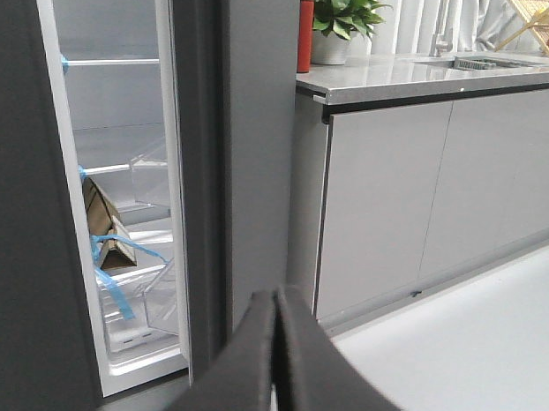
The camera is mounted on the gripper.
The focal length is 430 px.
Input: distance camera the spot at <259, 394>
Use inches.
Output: 2.7
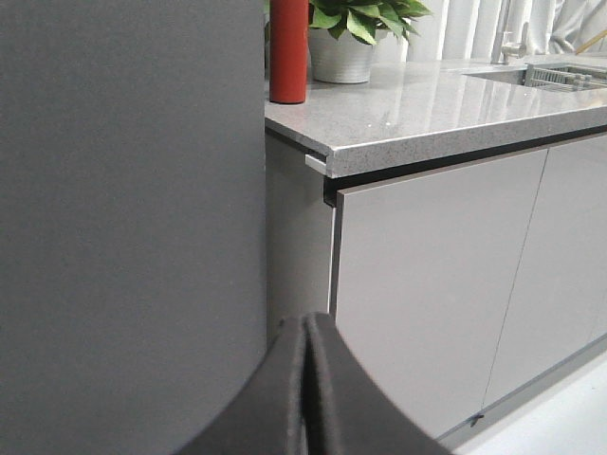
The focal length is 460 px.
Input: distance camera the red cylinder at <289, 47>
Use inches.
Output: 31.4
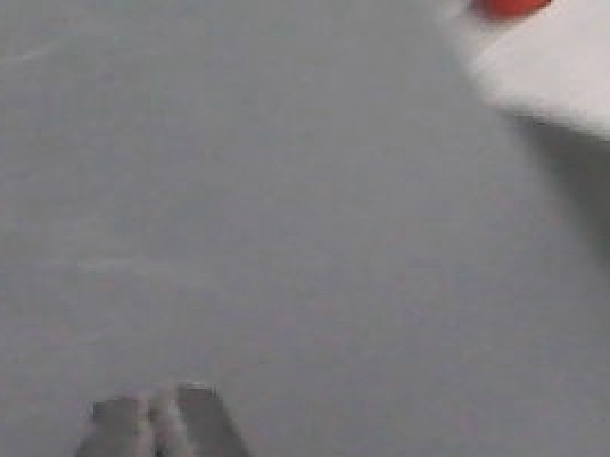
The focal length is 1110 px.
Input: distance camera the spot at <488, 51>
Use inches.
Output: 29.2
